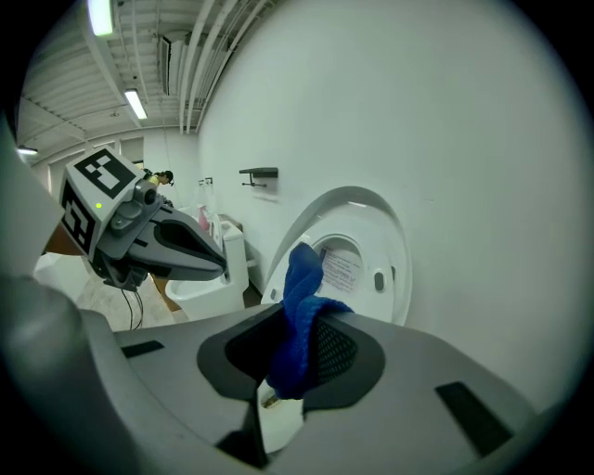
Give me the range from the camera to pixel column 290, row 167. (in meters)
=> Approximately 0.594 meters.
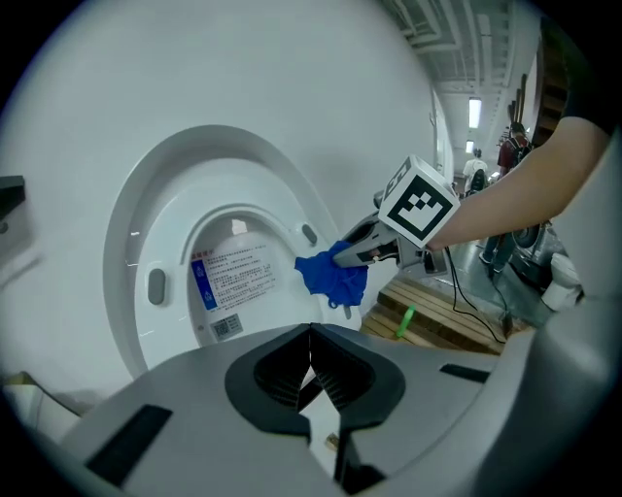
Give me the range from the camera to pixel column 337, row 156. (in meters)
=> Approximately 0.419 meters.
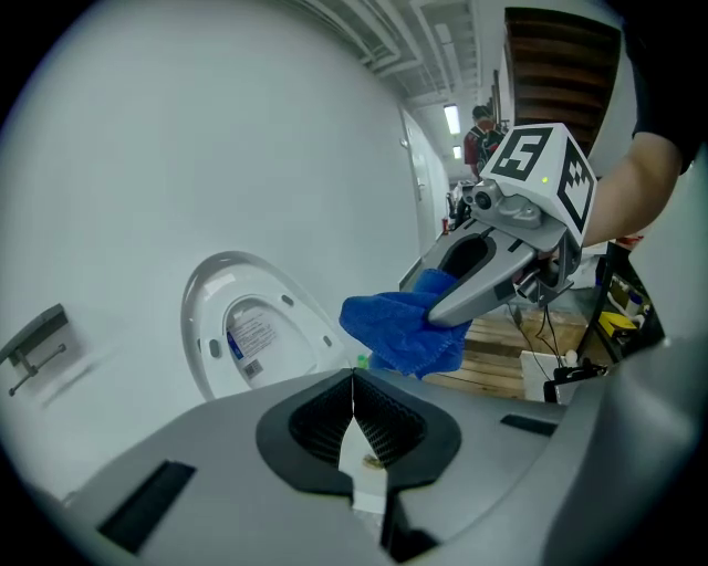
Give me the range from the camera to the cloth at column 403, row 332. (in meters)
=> Approximately 0.141 meters.
